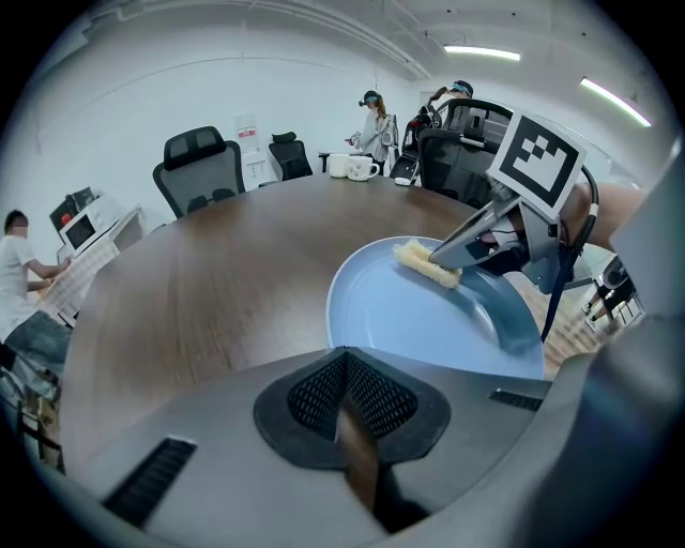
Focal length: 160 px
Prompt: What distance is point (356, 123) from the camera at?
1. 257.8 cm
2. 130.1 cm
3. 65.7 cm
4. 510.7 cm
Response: 1

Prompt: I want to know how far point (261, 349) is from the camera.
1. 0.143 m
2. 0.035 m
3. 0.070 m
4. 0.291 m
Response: 1

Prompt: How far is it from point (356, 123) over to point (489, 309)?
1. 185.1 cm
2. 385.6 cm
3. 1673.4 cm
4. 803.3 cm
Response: 2

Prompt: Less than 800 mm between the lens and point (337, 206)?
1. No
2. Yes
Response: 2

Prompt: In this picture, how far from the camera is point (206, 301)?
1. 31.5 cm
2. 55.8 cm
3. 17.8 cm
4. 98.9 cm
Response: 3

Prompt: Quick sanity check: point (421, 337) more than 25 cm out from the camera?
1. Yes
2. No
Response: 2

